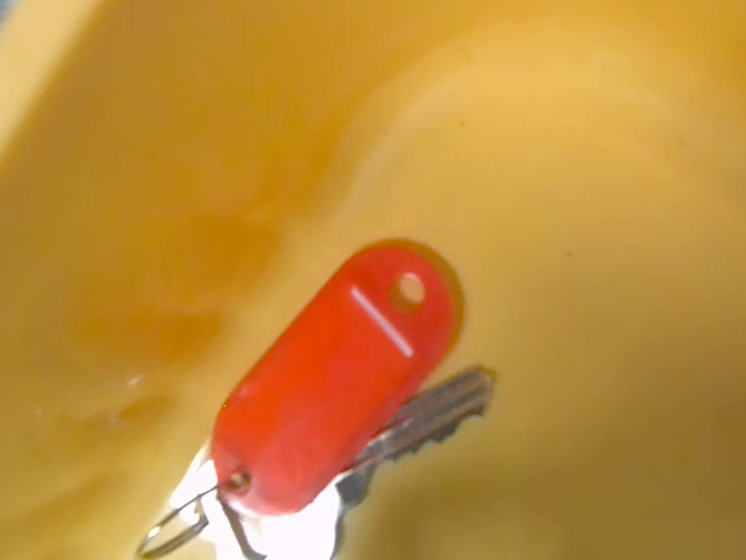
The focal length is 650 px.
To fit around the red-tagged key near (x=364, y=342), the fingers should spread 2 cm.
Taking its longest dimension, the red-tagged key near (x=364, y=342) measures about 5 cm.
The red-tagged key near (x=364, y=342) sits 11 cm from the camera.
